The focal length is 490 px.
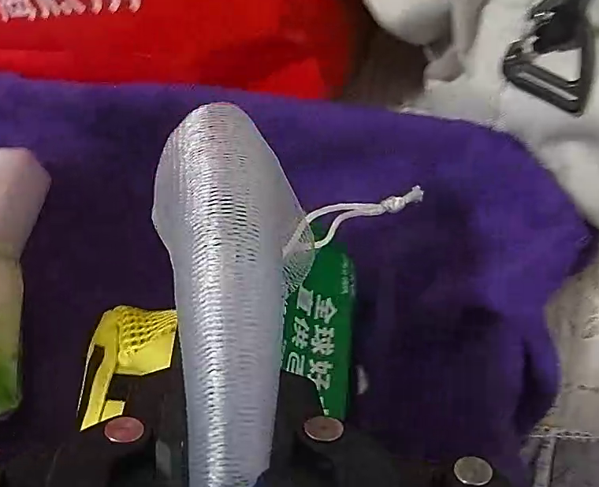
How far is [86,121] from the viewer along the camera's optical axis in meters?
0.222

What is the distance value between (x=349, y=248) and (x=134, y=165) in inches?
4.40

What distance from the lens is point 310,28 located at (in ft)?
0.575

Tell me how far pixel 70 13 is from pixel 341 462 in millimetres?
206

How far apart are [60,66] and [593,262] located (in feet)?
0.893

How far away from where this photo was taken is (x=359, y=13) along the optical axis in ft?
0.687

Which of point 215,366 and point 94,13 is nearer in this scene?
point 215,366

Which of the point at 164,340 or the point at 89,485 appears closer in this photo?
the point at 89,485

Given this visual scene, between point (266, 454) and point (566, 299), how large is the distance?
14.9 cm

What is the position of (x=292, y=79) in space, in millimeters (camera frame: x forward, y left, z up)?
(194, 2, 68)

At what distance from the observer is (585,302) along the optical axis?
0.173 metres

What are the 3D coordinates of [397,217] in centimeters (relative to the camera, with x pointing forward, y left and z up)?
(18.3, -3.8, 1.0)

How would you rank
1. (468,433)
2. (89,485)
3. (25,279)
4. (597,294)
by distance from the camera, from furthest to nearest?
(25,279)
(597,294)
(468,433)
(89,485)

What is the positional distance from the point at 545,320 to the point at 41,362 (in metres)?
0.191

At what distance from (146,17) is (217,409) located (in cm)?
16.3

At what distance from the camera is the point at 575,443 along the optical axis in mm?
144

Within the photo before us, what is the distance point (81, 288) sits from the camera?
0.197 m

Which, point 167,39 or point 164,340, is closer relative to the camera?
point 164,340

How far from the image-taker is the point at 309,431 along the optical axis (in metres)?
0.084

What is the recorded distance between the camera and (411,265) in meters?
0.174

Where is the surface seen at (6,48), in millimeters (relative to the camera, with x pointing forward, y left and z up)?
(218, 160, 109)

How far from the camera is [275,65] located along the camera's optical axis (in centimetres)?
18.8

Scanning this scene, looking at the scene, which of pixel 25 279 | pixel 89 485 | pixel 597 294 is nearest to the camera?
pixel 89 485
